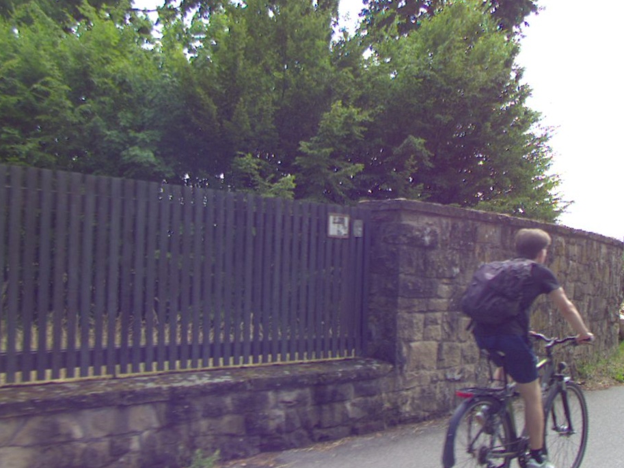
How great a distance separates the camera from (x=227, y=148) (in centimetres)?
1546

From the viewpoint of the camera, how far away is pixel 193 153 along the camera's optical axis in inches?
632

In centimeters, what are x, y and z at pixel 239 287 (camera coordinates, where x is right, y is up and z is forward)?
(-57, -40, 529)

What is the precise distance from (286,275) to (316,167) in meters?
9.99

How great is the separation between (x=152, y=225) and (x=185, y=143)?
11.4 m

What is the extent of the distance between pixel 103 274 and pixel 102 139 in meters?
12.6

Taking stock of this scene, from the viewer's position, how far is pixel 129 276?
4649 millimetres

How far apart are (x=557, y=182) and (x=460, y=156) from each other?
9.13 ft

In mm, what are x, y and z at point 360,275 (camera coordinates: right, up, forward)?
(437, -369, 6145)

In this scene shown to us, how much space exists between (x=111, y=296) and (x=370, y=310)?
254cm

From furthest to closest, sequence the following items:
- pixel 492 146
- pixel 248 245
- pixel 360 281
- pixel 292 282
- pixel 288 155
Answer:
pixel 492 146 > pixel 288 155 > pixel 360 281 > pixel 292 282 > pixel 248 245

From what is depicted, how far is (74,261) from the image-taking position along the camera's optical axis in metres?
4.42

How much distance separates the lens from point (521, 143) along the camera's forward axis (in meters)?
17.3

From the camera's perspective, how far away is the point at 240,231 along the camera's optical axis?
5.29 metres

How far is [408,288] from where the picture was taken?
617cm

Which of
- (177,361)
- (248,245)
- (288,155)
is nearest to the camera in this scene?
(177,361)

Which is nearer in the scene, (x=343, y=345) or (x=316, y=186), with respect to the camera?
(x=343, y=345)

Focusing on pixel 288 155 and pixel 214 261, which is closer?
pixel 214 261

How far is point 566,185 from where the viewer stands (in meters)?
18.8

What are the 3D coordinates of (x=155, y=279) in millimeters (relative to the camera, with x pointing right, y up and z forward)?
(-1134, -320, 4864)

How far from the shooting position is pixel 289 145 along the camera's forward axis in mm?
16500

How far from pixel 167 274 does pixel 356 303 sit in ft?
6.39

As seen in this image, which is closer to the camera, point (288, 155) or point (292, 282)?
point (292, 282)
